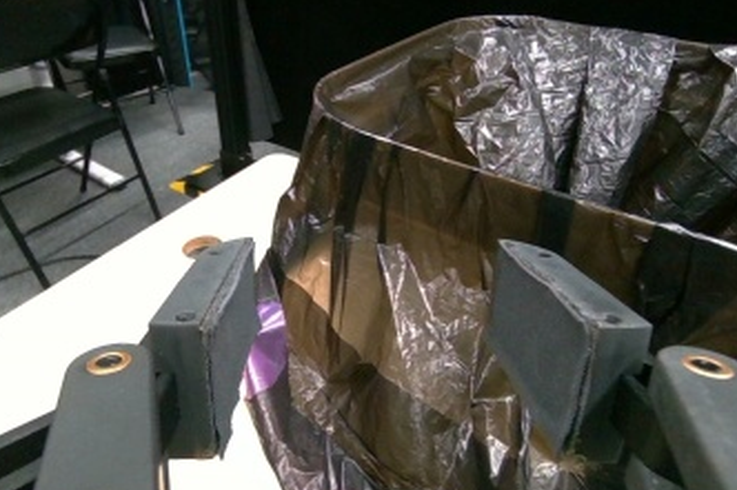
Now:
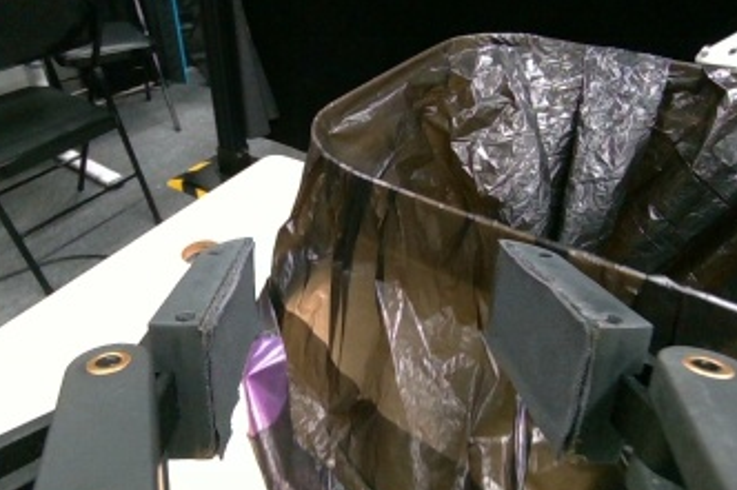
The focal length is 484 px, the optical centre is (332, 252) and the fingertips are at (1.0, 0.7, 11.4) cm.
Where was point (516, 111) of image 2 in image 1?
[520, 91]
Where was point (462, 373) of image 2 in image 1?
[466, 335]
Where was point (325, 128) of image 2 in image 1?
[328, 95]
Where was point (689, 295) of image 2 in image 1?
[701, 241]
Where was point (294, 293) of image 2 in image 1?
[294, 262]
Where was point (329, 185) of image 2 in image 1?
[331, 146]
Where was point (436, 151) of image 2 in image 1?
[439, 132]
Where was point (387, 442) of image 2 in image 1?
[388, 404]
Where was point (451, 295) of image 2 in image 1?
[455, 257]
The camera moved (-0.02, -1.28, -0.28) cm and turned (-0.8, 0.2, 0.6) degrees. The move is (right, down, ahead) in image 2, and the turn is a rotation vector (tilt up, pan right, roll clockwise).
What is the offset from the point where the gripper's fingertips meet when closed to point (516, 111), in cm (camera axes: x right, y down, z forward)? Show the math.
Same point in image 1: (520, 91)
Lens distortion: small
Corrected for the turn = (520, 91) rotated by (0.8, -0.2, -0.6) degrees = (517, 82)
Parallax in y = 82 - 111 = -29 px
Pixels from centre = 82 - 252 = -170 px
Depth = (focal length × move down - pixels from centre × move ahead) / parallax = (484 × (-1.28) - (-170) × (-0.28)) / (-29) = (-619.52 - 47.6) / (-29) = -667.12 / (-29) = 23.0 cm
Right of the camera = (x - centre x) × depth / focal length = (516 - 332) × 23.0 / 484 = 8.7 cm
Down from the camera = (y - centre y) × depth / focal length = (111 - 252) × 23.0 / 484 = -6.7 cm
From the fingertips = (right, down, depth) - fingertips = (8.7, -6.7, 23.0) - (1.0, 0.7, 11.4) = (7.7, -7.4, 11.6) cm
Between the fingers? no
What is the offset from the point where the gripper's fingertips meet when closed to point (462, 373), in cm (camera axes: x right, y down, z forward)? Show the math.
Same point in image 1: (466, 335)
Lens distortion: small
Corrected for the turn = (466, 335) rotated by (0.8, -0.2, -0.6) degrees = (465, 327)
Parallax in y = 327 - 373 = -46 px
Pixels from centre = 327 - 252 = 75 px
Depth = (focal length × move down - pixels from centre × move ahead) / parallax = (484 × (-1.28) - 75 × (-0.28)) / (-46) = (-619.52 - (-21)) / (-46) = -598.52 / (-46) = 13.0 cm
Right of the camera = (x - centre x) × depth / focal length = (462 - 332) × 13.0 / 484 = 3.5 cm
Down from the camera = (y - centre y) × depth / focal length = (373 - 252) × 13.0 / 484 = 3.2 cm
From the fingertips = (right, down, depth) - fingertips = (3.5, 3.2, 13.0) - (1.0, 0.7, 11.4) = (2.5, 2.5, 1.6) cm
Between the fingers? no
